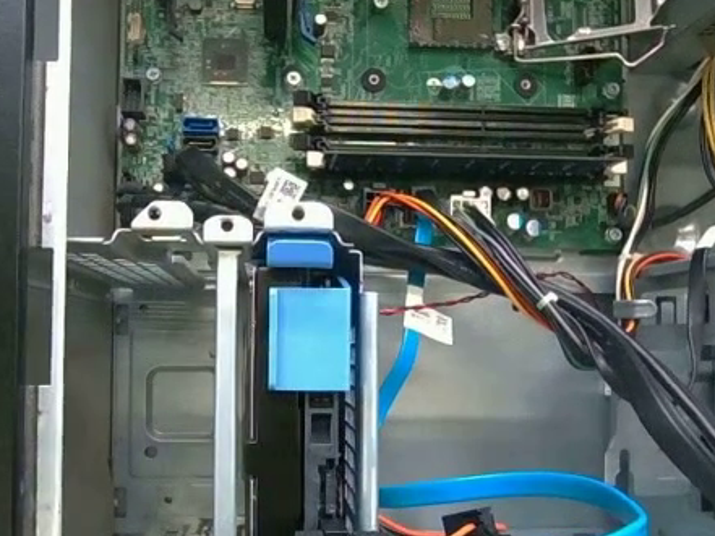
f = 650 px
How far from point (x=164, y=412) is point (x=166, y=501) in m?
=> roughly 0.04m
Compute the depth of point (x=164, y=412) in camera coordinates. Give it in m.
=> roughly 0.30m
Relative to the camera, is point (x=427, y=501) farther off than point (x=712, y=0)? Return a boolean.
=> false
Based on this photo, what's the distance between point (x=360, y=193) and point (x=712, y=0) in m?
=> roughly 0.17m
